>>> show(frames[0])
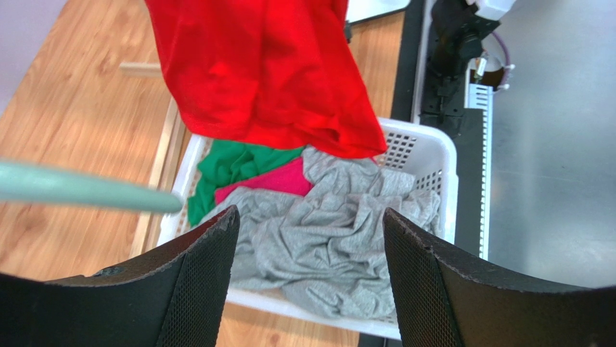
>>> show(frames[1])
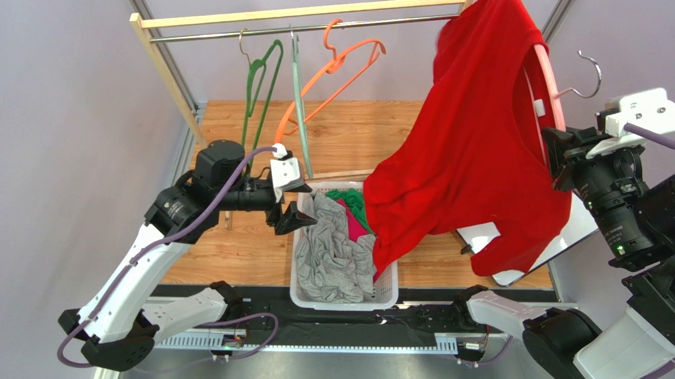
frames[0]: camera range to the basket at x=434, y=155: 427 mm.
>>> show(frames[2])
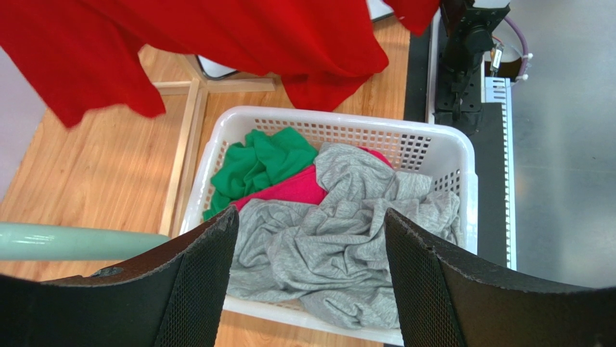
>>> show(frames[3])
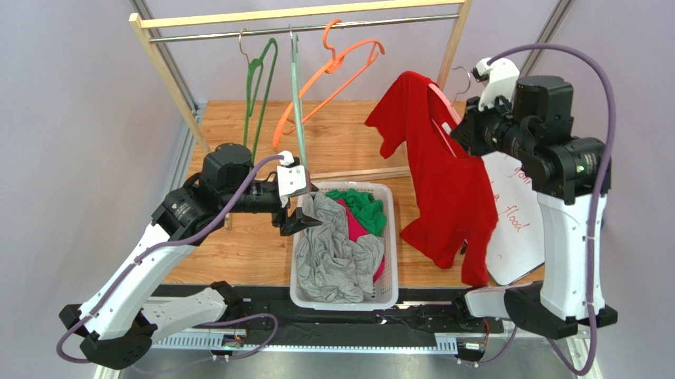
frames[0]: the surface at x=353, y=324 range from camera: 339 mm.
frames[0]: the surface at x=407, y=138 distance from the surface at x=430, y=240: 349 mm.
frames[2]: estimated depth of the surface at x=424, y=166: 456 mm.
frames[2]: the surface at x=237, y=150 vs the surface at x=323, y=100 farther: The surface at x=323, y=100.
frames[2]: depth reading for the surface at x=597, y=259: 413 mm.
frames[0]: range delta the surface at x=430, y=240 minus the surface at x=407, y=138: -328 mm.
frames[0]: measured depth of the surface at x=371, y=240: 360 mm.
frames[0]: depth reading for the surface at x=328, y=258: 360 mm.
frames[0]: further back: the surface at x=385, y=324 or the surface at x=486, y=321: The surface at x=385, y=324.
